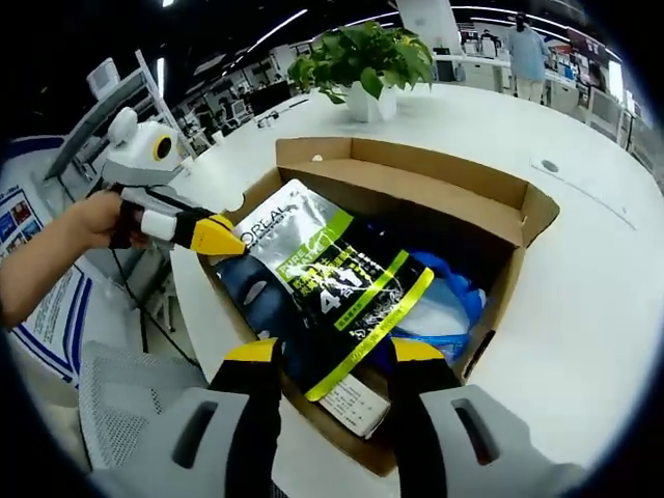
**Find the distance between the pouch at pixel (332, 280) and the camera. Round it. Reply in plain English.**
Maybe 6 in.

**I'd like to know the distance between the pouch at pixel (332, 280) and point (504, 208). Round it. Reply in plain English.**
Roughly 8 in in a straight line.

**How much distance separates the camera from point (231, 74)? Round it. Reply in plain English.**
Looks like 166 in.

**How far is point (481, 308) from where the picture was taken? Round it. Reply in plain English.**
The camera is 5 in from point (481, 308).

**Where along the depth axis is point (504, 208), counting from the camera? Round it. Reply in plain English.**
About 7 in.

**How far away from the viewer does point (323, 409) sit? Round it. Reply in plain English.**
4 in, roughly.

